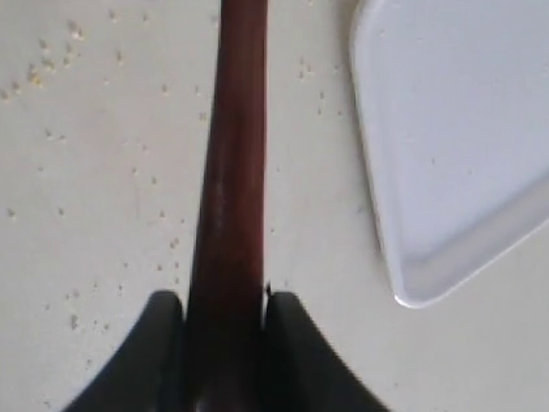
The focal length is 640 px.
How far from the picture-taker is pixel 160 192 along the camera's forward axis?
8.95 inches

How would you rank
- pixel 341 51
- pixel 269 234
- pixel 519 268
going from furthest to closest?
pixel 519 268
pixel 269 234
pixel 341 51

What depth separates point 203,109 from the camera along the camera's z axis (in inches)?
8.64

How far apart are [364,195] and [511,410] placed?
0.290 metres

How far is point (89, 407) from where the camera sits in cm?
7.9

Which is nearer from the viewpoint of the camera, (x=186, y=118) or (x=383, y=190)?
(x=186, y=118)

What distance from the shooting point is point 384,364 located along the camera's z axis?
1.216 ft

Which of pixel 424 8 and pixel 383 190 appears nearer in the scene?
pixel 424 8

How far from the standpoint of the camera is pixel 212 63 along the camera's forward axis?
0.212 metres

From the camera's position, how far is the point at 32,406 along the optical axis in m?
0.244

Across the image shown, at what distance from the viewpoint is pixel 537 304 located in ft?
1.441

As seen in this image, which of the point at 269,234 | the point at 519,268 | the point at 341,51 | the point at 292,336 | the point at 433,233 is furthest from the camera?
the point at 519,268

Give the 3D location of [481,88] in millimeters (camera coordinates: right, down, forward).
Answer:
(93, -53, 296)

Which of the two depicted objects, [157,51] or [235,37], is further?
[157,51]

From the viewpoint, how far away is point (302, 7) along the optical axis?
0.221m

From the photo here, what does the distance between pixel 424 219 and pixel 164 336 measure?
24.3 centimetres

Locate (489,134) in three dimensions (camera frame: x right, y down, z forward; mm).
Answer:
(102, -35, 317)

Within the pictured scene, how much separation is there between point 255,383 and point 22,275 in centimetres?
13.4

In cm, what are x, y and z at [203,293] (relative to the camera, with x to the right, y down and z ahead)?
(-1.2, 1.4, 10.5)

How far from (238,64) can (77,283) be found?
0.145 meters

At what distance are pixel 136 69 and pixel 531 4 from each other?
184 mm

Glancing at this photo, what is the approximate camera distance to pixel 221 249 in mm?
105

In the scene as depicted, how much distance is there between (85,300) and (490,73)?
0.656 feet
